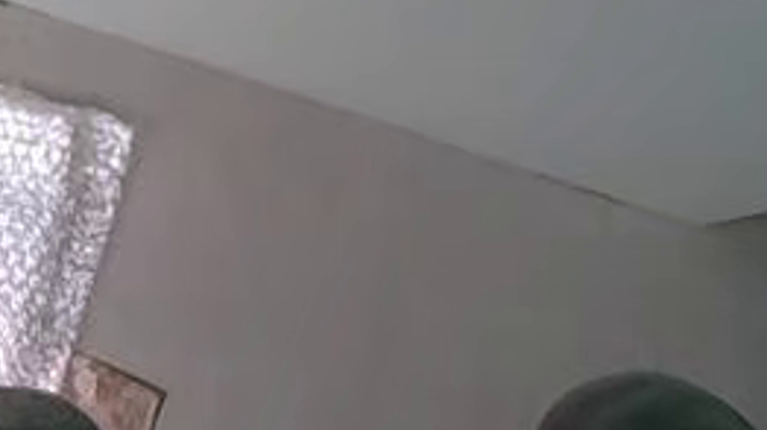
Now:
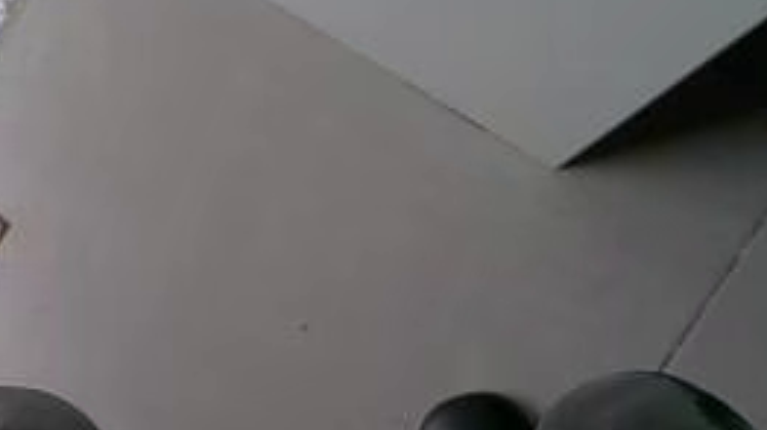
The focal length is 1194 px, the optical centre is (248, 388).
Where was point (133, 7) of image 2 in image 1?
[245, 158]
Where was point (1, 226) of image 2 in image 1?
[158, 396]
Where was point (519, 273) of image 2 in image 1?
[688, 335]
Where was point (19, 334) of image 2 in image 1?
out of view
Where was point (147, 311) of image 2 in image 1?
out of view
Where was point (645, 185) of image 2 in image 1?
out of view
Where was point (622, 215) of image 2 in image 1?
out of view
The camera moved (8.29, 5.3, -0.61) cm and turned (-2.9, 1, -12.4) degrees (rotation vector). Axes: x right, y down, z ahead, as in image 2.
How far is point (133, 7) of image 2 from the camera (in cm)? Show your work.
Match in image 1: (245, 158)
Lens distortion: small
With the camera's turn undone = (245, 158) rotated by (2.9, -1, 12.4) degrees = (281, 98)
Shift in x = 281 − 133 = 148 px
Pixels from centre = 281 − 248 = 33 px
Depth = (focal length × move right − pixels from centre × move ahead) ÷ shift = (1194 × 8.29 − 33 × (-0.61)) ÷ 148 = (9898.26 − (-20.13)) ÷ 148 = 9918.39 ÷ 148 = 67.0 cm
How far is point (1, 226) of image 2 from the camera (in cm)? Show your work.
Match in image 1: (158, 396)
Lens distortion: small
With the camera's turn undone = (158, 396) rotated by (2.9, -1, 12.4) degrees = (144, 314)
Shift in x = 144 − 1 = 143 px
Pixels from centre = 144 − 248 = -104 px
Depth = (focal length × move right − pixels from centre × move ahead) ÷ shift = (1194 × 8.29 − (-104) × (-0.61)) ÷ 143 = (9898.26 − 63.44) ÷ 143 = 9834.82 ÷ 143 = 68.8 cm
